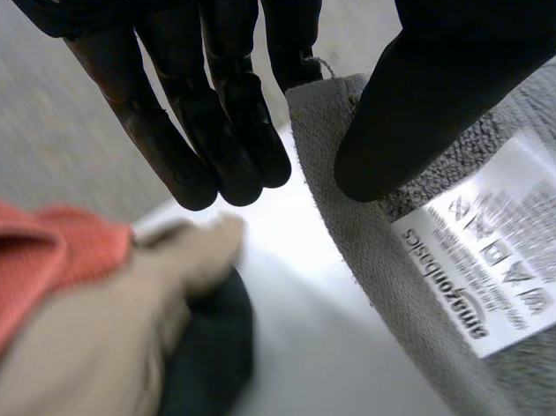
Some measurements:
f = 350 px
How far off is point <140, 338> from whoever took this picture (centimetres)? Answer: It's roughly 18.0cm from the lens.
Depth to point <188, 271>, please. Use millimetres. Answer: 229mm or so.
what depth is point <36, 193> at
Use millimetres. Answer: Roughly 520mm from the viewpoint.
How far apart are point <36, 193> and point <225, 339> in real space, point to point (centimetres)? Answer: I'd say 47.0cm.
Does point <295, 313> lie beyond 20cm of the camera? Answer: Yes
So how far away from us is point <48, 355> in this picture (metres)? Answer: The camera is 0.174m from point <48, 355>.
